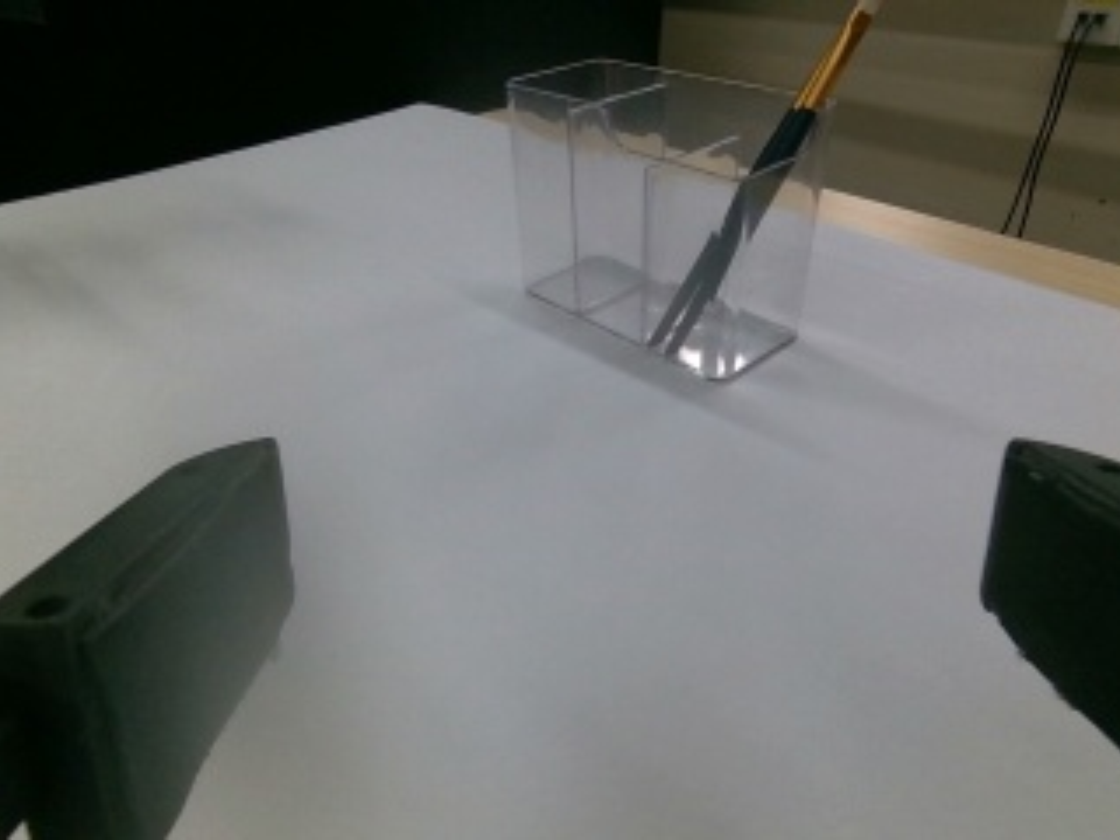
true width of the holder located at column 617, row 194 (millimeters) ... 129
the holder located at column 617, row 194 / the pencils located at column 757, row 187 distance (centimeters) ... 6.0
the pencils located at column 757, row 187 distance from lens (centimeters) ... 26.3
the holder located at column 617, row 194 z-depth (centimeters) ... 30.0
